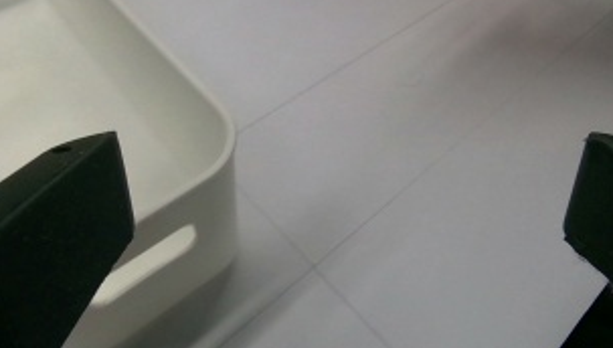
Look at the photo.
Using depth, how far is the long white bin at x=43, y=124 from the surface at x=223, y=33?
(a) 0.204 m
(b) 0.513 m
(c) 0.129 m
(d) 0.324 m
c
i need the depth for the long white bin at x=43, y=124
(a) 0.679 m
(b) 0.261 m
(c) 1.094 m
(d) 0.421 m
b
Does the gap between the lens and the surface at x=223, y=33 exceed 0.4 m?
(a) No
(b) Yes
a
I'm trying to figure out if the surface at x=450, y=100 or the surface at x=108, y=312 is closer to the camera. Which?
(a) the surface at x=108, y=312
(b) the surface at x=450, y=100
a
